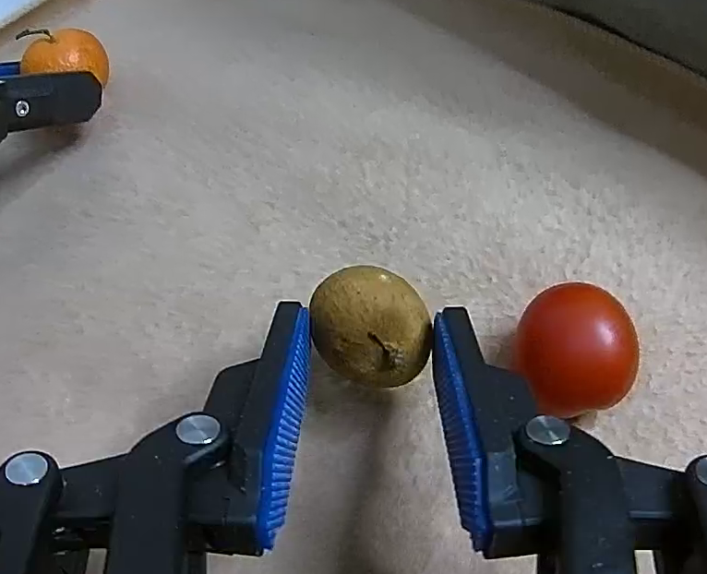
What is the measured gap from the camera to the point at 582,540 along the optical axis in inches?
2.42

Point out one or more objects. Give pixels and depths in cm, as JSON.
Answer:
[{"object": "red tomato", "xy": [578, 349], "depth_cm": 12.1}, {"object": "small brown-green round fruit", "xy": [370, 326], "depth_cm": 12.0}]

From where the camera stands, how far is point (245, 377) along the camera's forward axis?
100 millimetres

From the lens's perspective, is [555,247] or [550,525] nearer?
[550,525]

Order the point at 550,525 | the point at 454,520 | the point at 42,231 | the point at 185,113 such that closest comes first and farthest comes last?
the point at 550,525
the point at 454,520
the point at 42,231
the point at 185,113

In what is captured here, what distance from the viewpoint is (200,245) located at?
0.563 feet

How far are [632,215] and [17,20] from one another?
0.980ft

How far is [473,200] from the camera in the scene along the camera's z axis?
0.170 meters

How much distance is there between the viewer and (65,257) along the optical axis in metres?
0.172

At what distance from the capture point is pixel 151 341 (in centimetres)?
15.6

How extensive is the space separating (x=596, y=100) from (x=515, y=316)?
0.302 feet

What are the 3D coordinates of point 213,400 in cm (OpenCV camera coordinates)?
(-2.4, 2.0, 9.5)

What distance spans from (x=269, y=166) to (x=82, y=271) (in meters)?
0.072

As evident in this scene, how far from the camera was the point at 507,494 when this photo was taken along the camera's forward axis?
0.248 ft

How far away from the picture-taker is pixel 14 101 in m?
0.149

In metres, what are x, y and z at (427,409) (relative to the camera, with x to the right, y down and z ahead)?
(0.019, 0.032, 0.142)

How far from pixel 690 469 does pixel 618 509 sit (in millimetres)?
17

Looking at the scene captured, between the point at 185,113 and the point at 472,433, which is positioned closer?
the point at 472,433
